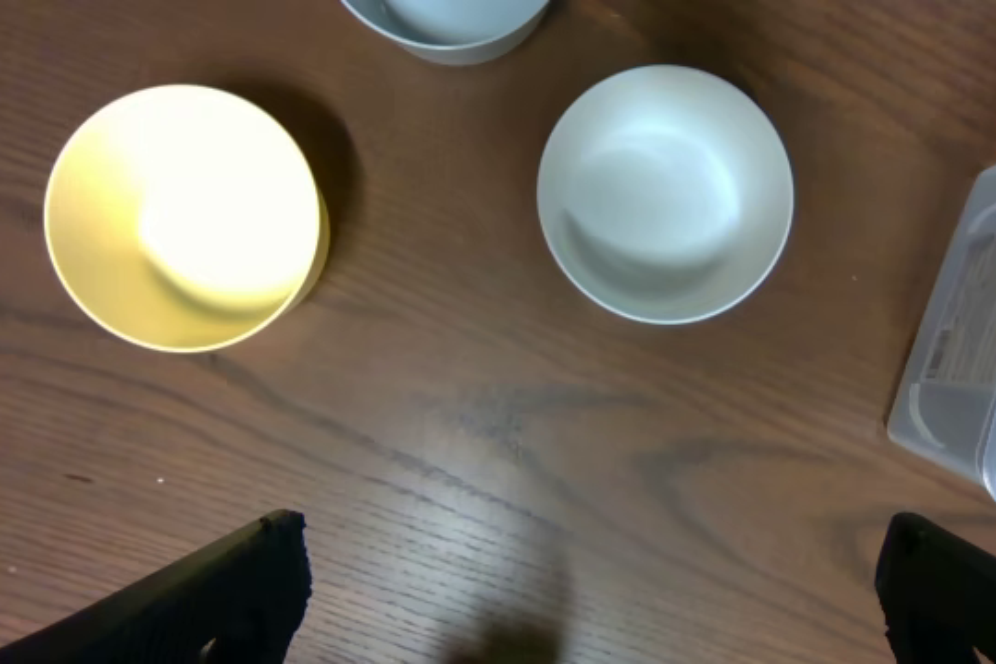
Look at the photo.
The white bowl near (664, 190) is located 254 mm from the end effector's fingertips.
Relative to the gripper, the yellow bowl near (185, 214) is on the left.
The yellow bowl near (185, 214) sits 304 mm from the camera.
